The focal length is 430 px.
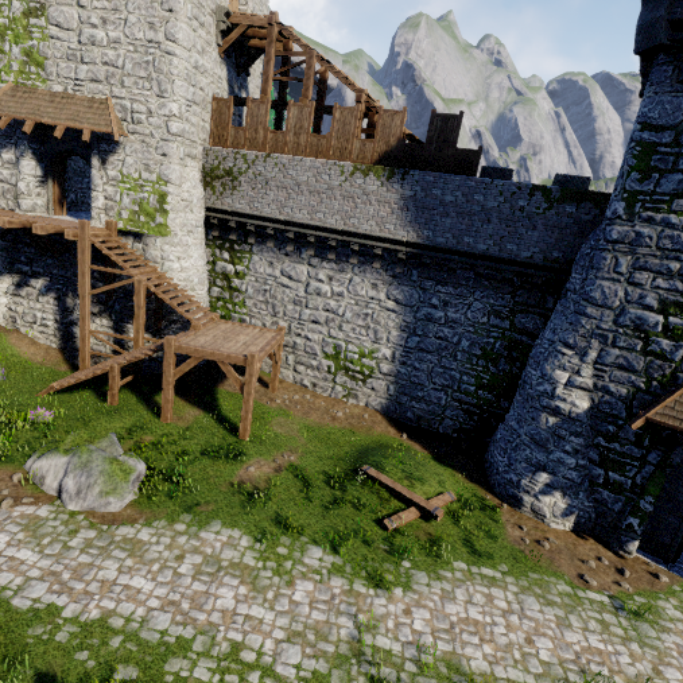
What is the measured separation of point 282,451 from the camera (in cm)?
1536

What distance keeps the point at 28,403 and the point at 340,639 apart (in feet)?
45.3

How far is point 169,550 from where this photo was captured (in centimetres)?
1055

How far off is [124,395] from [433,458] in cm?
1235

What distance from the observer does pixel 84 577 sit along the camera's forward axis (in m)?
9.45

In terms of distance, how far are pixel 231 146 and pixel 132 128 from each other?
4066 millimetres

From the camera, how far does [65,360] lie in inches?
746

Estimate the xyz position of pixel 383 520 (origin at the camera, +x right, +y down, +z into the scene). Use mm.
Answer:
(1196, 5210, 12616)

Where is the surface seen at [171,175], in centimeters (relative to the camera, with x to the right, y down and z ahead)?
(-689, -671, 1722)

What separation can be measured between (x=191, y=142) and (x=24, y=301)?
34.7ft

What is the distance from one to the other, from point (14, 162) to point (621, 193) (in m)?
22.6

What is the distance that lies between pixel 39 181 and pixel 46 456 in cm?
1276

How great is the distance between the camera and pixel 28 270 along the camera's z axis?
19242 mm

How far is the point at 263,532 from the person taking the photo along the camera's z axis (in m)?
11.5

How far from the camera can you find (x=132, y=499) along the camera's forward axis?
12.0 meters

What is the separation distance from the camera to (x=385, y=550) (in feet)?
38.8

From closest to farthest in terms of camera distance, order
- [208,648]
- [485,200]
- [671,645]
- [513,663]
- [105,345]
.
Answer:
[208,648]
[513,663]
[671,645]
[485,200]
[105,345]

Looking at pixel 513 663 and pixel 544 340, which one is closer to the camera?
pixel 513 663

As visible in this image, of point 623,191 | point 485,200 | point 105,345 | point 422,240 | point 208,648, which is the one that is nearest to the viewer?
point 208,648

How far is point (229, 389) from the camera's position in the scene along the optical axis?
18583mm

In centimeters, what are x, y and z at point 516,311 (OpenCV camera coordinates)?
(650, -112, 1624)

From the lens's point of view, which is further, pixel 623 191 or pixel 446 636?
pixel 623 191

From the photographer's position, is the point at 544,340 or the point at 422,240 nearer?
the point at 544,340
